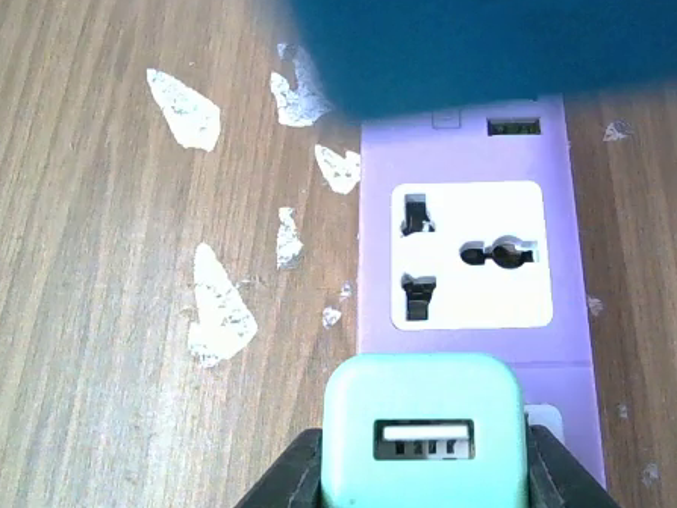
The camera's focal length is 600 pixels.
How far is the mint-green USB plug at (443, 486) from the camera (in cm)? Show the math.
Physical size ≈ 2.4 cm
Opposite edges: (321, 486), (526, 486)
Size in pixels = 526 - 321 = 205 px
Distance from the camera = focal length × physical size / size in pixels = 600 × 2.4 / 205 = 7.0 cm
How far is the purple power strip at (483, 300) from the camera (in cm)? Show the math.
Physical size ≈ 4.6 cm
Opposite edges: (360, 315), (584, 289)
Size in pixels = √((584 - 360)² + (315 - 289)²) = 226 px
Distance from the camera = focal length × physical size / size in pixels = 600 × 4.6 / 226 = 12.2 cm
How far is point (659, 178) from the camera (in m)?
0.168
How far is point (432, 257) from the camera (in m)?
0.126
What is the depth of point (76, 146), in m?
0.177
